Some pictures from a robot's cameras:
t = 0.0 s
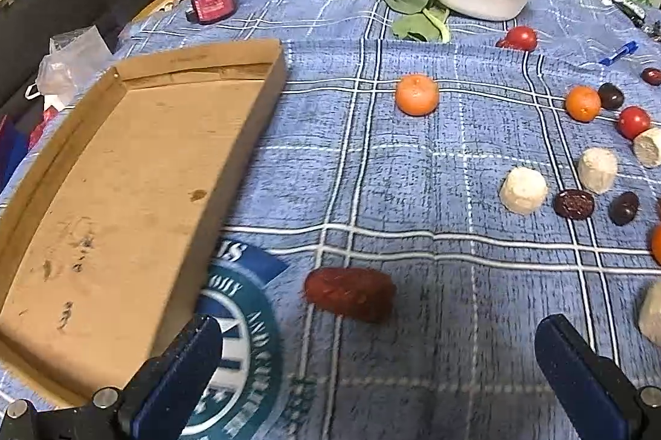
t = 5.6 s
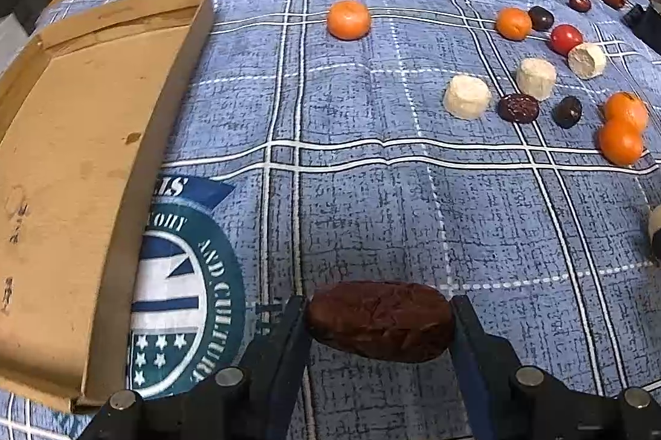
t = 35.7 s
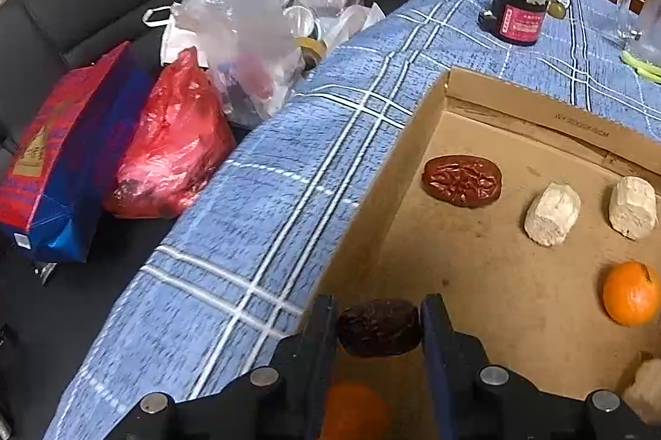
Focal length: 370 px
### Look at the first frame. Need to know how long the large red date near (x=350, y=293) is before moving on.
around 4.4 cm

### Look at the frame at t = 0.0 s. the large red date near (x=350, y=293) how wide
around 2.5 cm

